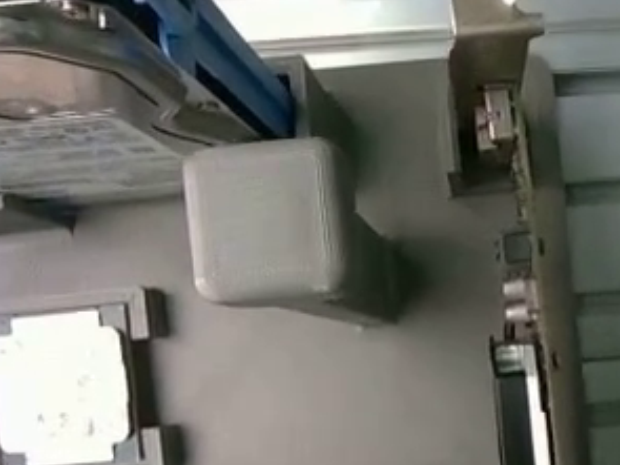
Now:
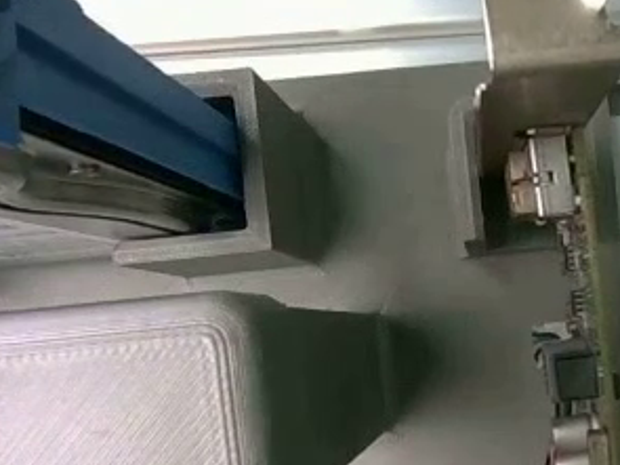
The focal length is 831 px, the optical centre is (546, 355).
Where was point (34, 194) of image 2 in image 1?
[178, 121]
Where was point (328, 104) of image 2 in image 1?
[349, 87]
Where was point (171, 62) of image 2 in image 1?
hidden
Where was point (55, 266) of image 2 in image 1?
[150, 203]
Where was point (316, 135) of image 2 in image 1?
[341, 110]
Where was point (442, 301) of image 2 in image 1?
[432, 231]
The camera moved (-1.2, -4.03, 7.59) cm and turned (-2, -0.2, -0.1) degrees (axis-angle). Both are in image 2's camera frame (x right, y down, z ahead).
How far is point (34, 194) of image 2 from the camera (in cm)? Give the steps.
Match in image 1: (178, 121)
Lens distortion: too large to triangulate
Depth ≈ 12.1 cm
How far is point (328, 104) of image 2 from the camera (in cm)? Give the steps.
Match in image 1: (349, 87)
Lens distortion: small
With the camera's turn undone = (349, 87) rotated by (2, 0.2, 0.1) degrees = (350, 54)
Shift in y = 54 − 104 = -50 px
Pixels from centre = 54 − 355 = -301 px
Depth = (focal length × move down − pixels from centre × move ahead) / shift = (831 × (-4.03) − (-301) × 7.59) / (-50) = (-3348.93 − (-2284.59)) / (-50) = -1064.34 / (-50) = 21.3 cm
